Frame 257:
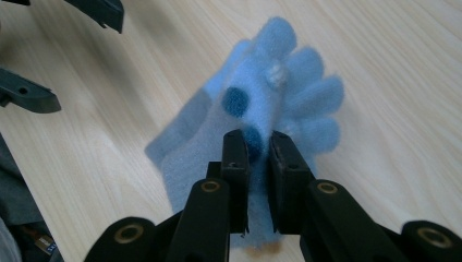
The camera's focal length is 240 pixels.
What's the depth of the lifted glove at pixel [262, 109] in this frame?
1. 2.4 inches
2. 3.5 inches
2
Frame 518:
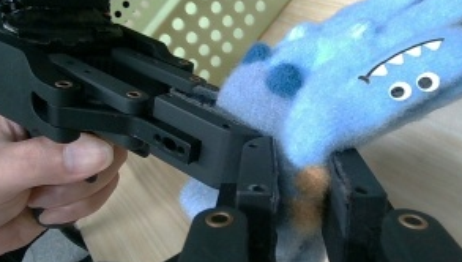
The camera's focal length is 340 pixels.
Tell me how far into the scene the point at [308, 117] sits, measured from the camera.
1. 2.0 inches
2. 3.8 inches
2
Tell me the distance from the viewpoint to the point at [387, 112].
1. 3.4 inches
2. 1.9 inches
1
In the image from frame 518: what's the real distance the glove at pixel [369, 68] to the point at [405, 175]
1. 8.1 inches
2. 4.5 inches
2
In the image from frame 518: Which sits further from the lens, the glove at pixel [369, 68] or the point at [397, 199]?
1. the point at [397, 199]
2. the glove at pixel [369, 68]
1
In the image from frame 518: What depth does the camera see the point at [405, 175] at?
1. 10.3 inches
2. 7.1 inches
2
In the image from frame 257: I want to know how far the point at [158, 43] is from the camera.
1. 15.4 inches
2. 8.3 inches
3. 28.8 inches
2
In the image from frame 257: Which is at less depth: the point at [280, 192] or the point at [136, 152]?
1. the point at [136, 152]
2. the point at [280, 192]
2
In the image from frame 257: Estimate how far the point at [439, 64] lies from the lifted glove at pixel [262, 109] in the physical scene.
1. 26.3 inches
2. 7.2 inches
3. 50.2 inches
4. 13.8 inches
2
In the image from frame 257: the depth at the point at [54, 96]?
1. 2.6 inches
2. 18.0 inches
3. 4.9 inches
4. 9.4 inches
3
